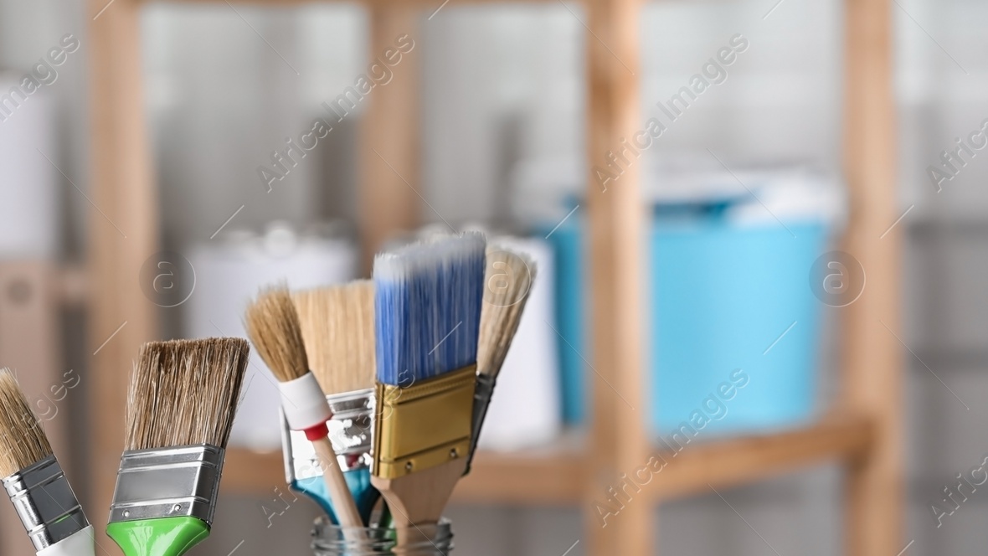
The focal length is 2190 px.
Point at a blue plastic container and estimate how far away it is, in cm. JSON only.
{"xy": [707, 321], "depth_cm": 169.0}
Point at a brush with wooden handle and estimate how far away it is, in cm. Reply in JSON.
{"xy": [315, 419], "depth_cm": 101.9}
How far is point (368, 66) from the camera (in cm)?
195.4
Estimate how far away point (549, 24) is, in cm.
198.1
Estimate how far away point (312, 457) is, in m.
1.052
